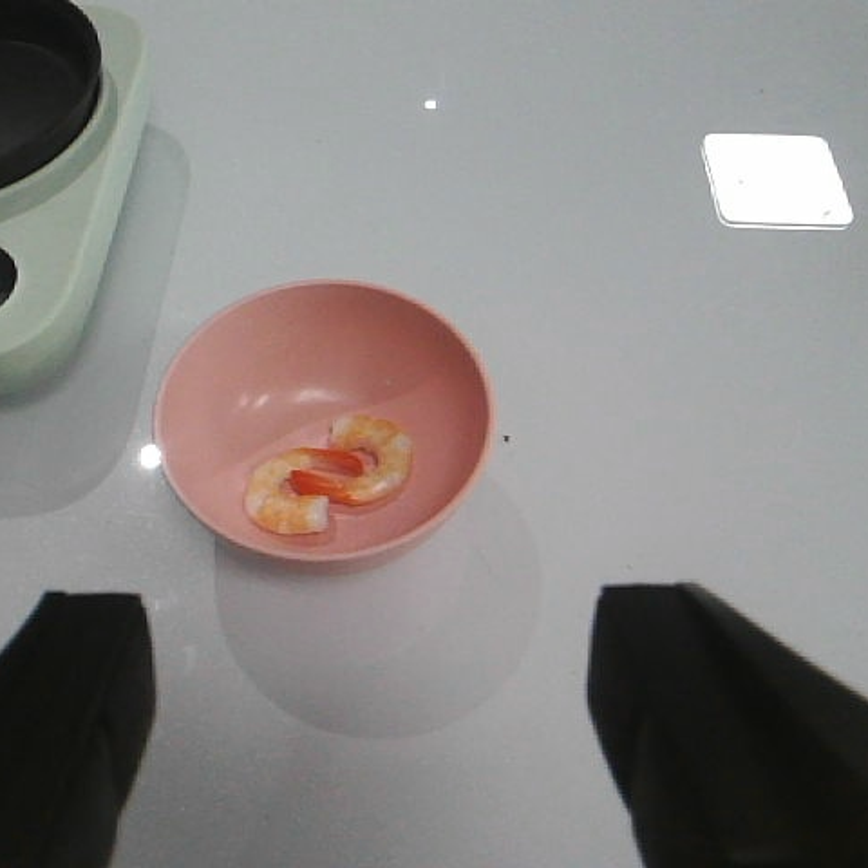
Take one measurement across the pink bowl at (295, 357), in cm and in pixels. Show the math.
Real size: about 13.3 cm
Edge pixels: (163, 381), (482, 460)
Size in pixels = sqrt((482 - 163)^2 + (460 - 381)^2) = 329 px
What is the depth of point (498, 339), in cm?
45.1
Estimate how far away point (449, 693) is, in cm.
35.2
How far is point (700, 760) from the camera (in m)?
0.083
